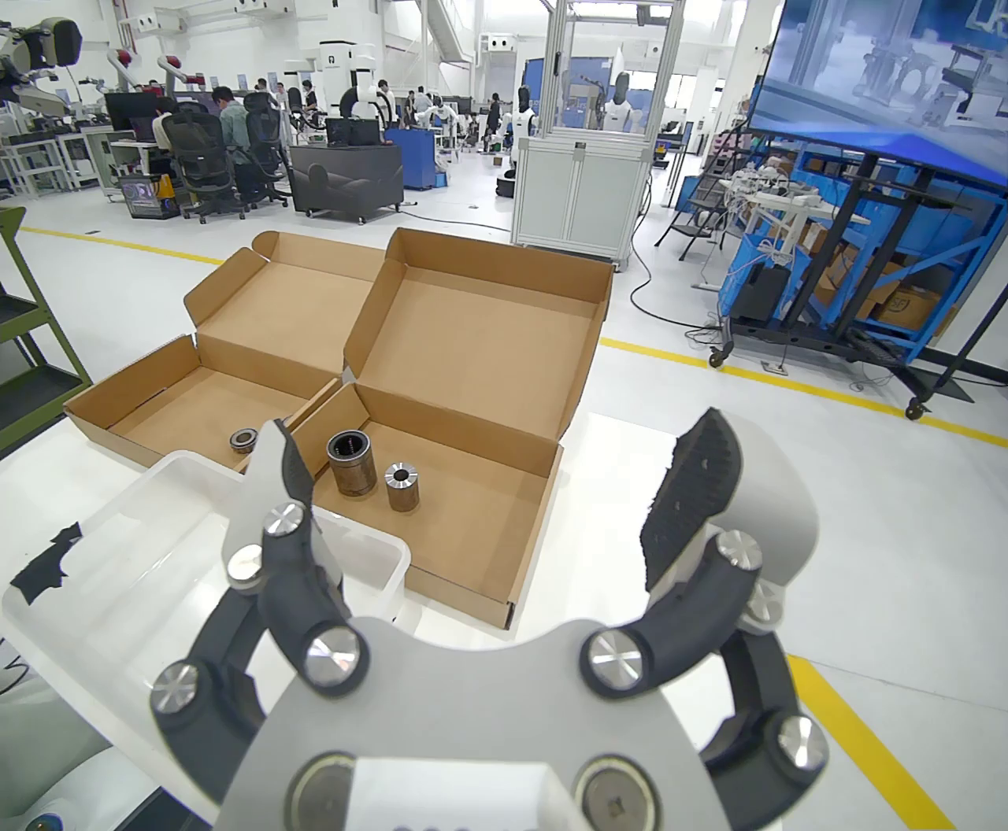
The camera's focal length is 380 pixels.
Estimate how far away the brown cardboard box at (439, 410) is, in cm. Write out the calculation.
Real size ≈ 30.5 cm
Edge pixels: (353, 384), (560, 447)
Apparent size = √((560 − 353)² + (447 − 384)²) = 216 px
Distance from the camera = focal length × real size ÷ apparent size = 380 × 30.5 ÷ 216 = 53.7 cm
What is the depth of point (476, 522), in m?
0.453
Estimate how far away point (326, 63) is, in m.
2.344
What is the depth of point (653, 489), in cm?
49.5
